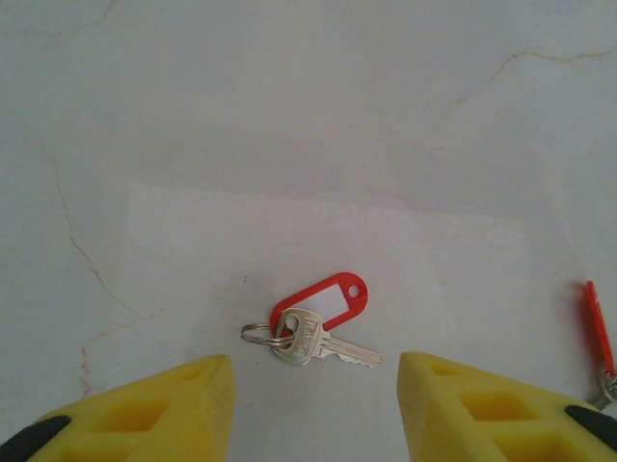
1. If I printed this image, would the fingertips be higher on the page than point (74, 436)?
yep
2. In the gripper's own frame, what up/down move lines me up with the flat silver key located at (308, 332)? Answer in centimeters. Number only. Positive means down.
4.5
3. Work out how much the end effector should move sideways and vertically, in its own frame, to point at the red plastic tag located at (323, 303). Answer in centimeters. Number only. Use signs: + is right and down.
(0.5, 3.6)
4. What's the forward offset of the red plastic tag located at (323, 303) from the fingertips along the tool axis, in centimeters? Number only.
7.6
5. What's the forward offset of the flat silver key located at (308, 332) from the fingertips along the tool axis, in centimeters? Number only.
6.7
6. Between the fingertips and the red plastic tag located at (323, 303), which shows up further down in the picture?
the fingertips
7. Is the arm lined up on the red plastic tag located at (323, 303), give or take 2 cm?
nope
